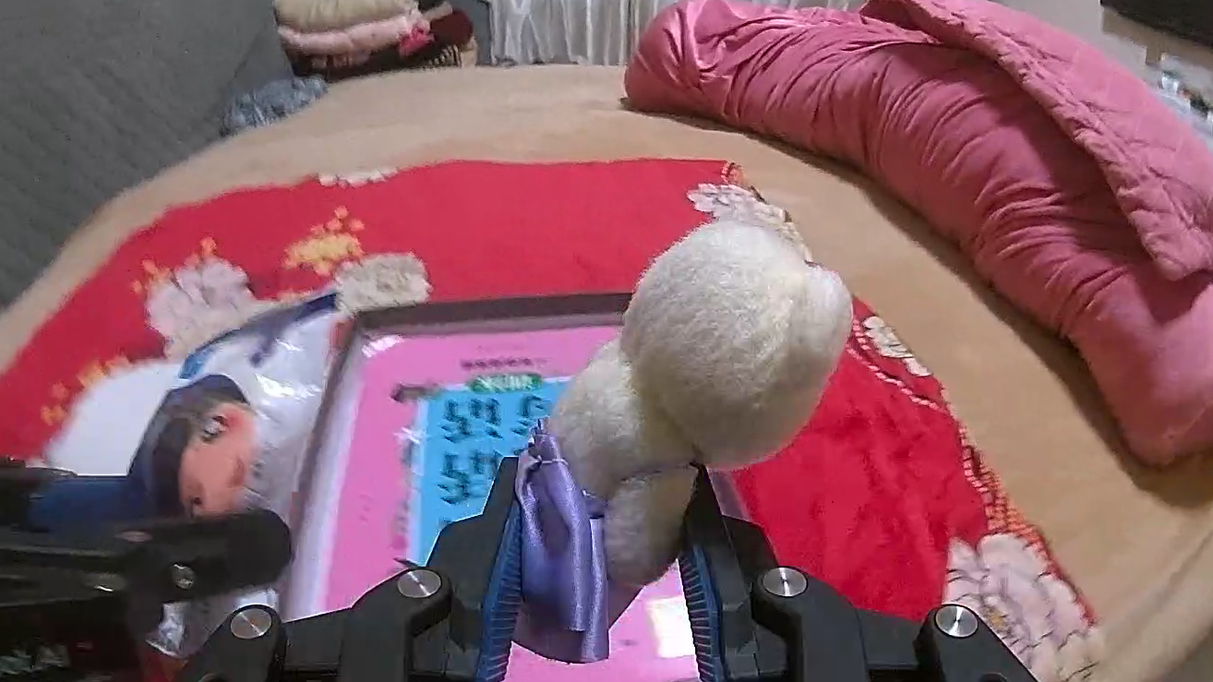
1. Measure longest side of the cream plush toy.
6.0 centimetres
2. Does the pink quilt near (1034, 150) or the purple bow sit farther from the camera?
the pink quilt
